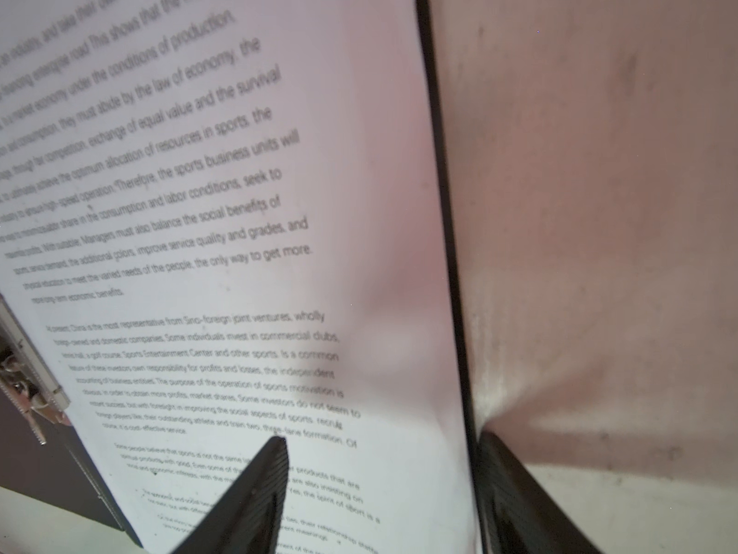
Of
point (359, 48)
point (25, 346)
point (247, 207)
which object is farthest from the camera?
point (25, 346)

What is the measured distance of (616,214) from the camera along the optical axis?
0.200ft

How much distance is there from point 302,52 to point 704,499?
0.14m

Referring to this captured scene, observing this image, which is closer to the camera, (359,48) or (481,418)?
(359,48)

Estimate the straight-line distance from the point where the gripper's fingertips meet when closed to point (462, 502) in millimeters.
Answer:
36

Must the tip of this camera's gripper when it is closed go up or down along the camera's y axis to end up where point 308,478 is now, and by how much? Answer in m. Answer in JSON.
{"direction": "down", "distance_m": 0.026}

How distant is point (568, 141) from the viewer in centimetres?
5.9

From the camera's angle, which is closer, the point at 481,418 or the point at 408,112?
the point at 408,112

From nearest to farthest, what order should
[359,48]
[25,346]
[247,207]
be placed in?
[359,48]
[247,207]
[25,346]

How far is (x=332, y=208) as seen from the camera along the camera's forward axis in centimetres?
7.8

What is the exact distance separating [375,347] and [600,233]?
61mm

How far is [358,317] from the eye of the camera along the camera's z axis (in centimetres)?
8.9

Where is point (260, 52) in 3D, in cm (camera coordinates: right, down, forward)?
(-2.4, -4.7, 7.0)

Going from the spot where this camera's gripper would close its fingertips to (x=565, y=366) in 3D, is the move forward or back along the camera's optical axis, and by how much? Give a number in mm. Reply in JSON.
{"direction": "back", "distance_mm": 18}

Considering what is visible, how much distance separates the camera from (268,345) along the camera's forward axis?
0.10 metres

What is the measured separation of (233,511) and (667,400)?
10.1 cm

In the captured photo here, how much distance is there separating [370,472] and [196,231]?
0.10 m

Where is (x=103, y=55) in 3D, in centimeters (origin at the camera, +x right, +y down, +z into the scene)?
(-7.0, -5.5, 8.5)

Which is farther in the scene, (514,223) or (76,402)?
(76,402)

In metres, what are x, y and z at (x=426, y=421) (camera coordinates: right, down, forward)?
(0.018, 0.041, 0.094)

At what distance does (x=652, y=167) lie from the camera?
56 mm

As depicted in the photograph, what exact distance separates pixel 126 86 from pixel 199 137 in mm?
25

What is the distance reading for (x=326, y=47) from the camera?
66 millimetres

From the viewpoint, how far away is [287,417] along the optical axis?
11.6 cm

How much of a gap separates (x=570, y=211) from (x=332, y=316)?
0.212ft

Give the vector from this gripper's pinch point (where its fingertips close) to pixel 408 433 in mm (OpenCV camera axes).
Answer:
(10, -4, 4)

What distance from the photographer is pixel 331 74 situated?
67 mm
